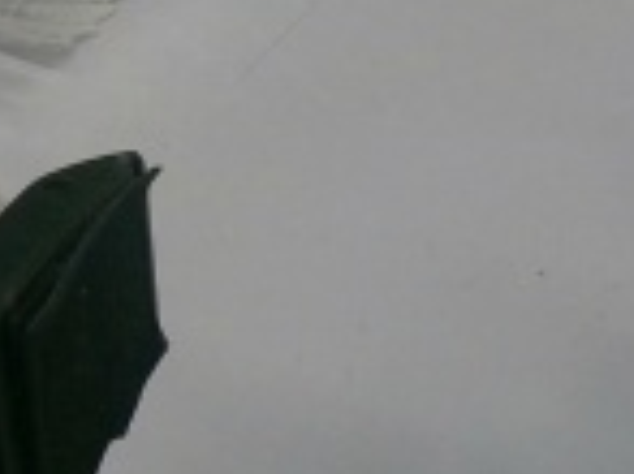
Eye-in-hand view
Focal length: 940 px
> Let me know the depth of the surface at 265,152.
22 cm
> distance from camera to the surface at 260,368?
17 cm
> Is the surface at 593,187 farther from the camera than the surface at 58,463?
yes
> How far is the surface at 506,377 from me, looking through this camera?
16 cm
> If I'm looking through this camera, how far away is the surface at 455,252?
19 cm
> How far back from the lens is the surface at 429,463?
15 cm
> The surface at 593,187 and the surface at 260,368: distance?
8 cm
